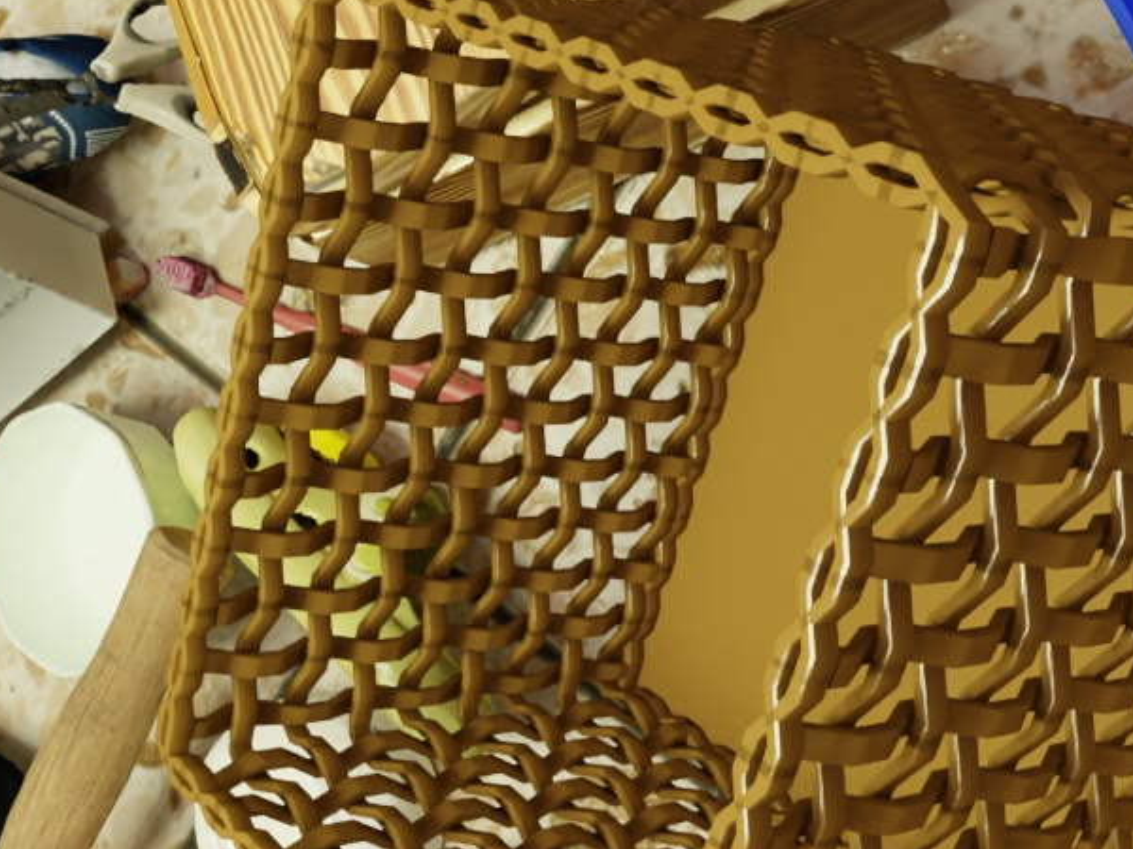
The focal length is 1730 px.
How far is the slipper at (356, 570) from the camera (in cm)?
67.9
